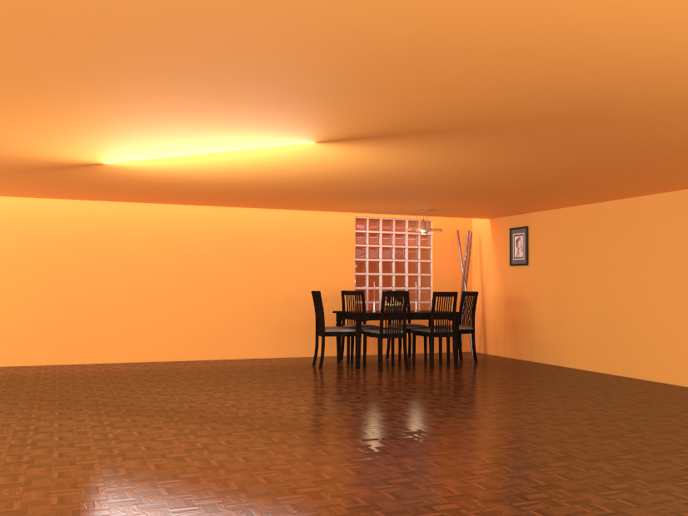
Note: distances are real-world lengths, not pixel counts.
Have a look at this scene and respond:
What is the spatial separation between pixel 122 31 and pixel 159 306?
6039 millimetres

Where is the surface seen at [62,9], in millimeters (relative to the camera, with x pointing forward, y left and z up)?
(2331, 880, 779)

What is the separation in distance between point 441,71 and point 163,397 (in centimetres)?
370

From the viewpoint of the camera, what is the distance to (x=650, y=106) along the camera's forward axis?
11.4 feet

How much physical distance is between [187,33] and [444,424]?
2964 mm

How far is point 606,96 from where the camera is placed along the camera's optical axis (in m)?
3.30

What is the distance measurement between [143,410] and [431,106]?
2937 mm

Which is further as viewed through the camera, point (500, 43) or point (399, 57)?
point (399, 57)

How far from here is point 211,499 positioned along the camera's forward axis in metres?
2.96

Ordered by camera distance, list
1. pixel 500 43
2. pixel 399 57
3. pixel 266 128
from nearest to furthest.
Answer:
pixel 500 43
pixel 399 57
pixel 266 128

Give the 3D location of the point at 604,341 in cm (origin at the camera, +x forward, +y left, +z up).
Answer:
(731, -259, -83)

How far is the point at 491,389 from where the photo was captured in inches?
242

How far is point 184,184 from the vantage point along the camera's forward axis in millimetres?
6352

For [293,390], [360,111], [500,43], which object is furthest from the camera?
[293,390]

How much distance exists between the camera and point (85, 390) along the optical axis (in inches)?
236

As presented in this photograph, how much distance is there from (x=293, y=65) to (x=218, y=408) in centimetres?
298

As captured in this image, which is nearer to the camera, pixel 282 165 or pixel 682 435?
pixel 682 435

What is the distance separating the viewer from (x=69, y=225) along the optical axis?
797cm

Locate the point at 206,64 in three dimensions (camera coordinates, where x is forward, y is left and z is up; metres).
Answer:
(2.89, 0.53, 0.76)

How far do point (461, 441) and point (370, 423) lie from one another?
729mm

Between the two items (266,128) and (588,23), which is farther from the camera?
(266,128)

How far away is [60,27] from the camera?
8.20 feet

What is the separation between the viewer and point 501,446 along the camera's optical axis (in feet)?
12.9
